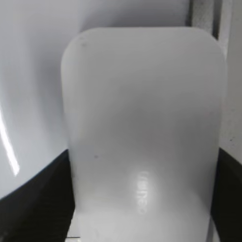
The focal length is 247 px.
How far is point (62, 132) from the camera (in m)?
0.137
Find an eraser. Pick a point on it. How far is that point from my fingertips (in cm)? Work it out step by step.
Where the fingertips would meet: pixel (141, 163), depth ≈ 12.1 cm
Eraser: pixel (142, 111), depth ≈ 9.3 cm
Ahead = object depth − fingertip depth = 9.3 − 12.1 = -2.8 cm
Right of the fingertips ≈ 0.1 cm
Down from the fingertips ≈ -2.6 cm
Total distance = √(ahead² + right² + down²) = √((-2.8)² + 0.1² + (-2.6)²) = 3.8 cm
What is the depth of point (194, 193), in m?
0.104
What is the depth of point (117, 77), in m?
0.089
